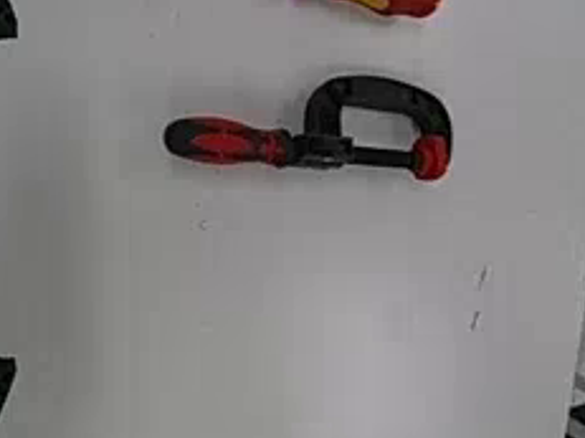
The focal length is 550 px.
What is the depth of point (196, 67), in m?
0.321
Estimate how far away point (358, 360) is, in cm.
41.2
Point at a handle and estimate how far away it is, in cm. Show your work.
Pixel: (203, 140)
Edge pixels: (165, 138), (292, 143)
Apparent size = sqrt((292 - 165)^2 + (143 - 138)^2) = 127 px
Physical size ≈ 7.4 cm
Depth = focal length * physical size / apparent size = 550 * 7.4 / 127 = 32.0 cm
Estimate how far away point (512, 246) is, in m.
0.454
